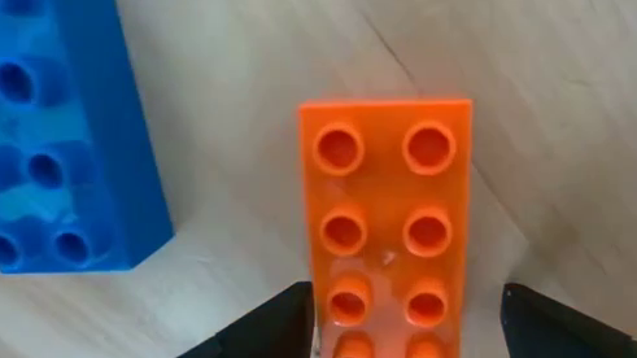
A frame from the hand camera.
| Aim at the orange studded brick @ (383, 241) image vertical direction | up |
| the orange studded brick @ (383, 241) depth estimate (inches) | 3 |
